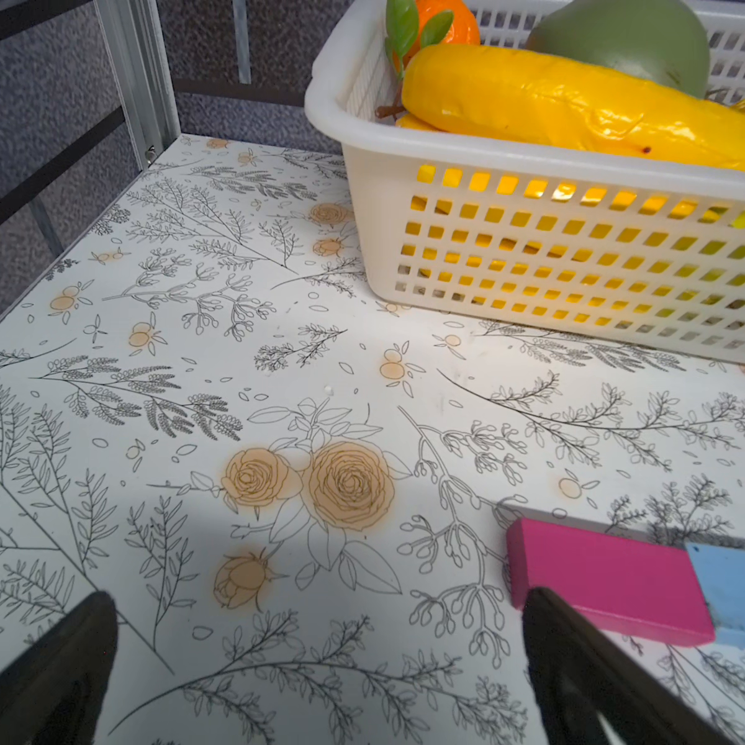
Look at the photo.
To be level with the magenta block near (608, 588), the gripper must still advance 36 millimetres.
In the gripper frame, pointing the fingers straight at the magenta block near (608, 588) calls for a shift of 103 millimetres to the right and 42 millimetres down.
